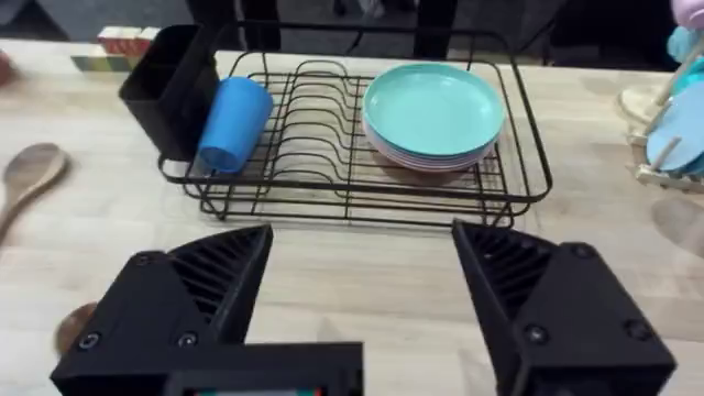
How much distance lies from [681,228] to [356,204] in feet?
1.250

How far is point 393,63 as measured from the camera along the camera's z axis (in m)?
0.656

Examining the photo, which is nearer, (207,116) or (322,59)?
(207,116)

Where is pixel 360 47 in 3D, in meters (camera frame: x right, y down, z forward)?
(0.019, -0.789, 2.193)

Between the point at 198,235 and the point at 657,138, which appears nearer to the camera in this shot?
the point at 198,235

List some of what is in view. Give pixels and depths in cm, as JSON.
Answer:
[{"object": "blue cup", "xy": [233, 123], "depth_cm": 47.1}, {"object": "rack", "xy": [352, 187], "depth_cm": 39.4}, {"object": "teal plates", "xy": [431, 106], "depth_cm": 53.5}]

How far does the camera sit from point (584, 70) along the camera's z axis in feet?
2.161

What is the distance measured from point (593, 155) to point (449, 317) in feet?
1.036

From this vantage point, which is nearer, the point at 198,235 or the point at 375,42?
the point at 198,235

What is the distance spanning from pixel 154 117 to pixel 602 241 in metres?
0.516

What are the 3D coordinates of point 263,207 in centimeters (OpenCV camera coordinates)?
(-11.3, 1.8, 49.0)

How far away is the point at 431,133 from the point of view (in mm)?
503

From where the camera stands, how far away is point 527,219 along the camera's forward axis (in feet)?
1.570

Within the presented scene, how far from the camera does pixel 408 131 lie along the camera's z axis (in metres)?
0.505

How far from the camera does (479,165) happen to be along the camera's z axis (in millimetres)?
524

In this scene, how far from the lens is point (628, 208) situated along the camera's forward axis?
0.488m

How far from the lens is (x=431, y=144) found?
0.490 m

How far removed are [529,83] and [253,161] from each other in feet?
1.458
